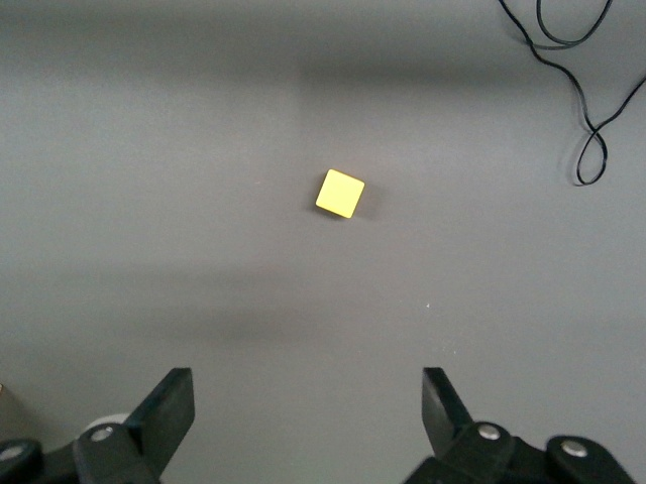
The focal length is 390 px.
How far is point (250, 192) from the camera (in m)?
0.566
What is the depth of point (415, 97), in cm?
53.3
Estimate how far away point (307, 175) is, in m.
0.559
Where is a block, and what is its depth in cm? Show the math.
Location: (341, 193)
Endpoints: (332, 213), (347, 174)
Apparent size = sqrt((347 - 332)^2 + (213 - 174)^2) = 42 px
Actual size: about 5.4 cm
Depth = focal length * actual size / apparent size = 390 * 5.4 / 42 = 50.1 cm
